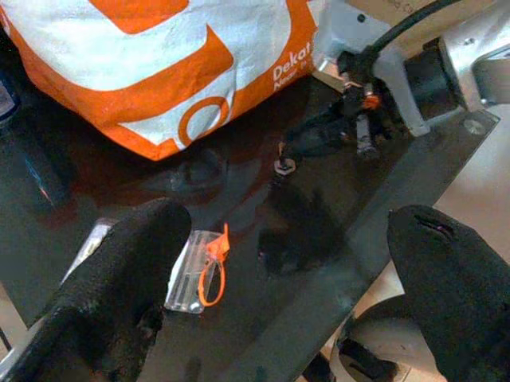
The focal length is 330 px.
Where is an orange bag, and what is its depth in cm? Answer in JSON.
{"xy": [158, 72], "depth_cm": 23.1}
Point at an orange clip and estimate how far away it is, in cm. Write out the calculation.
Pixel: (218, 248)
Edge pixels: (209, 306), (217, 239)
Size in pixels = sqrt((217 - 209)**2 + (306 - 239)**2) = 67 px
Real size ~ 4.8 cm
Depth = focal length * real size / size in pixels = 330 * 4.8 / 67 = 23.6 cm
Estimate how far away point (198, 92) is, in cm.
26.6
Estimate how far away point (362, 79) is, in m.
0.190
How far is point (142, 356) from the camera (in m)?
0.070
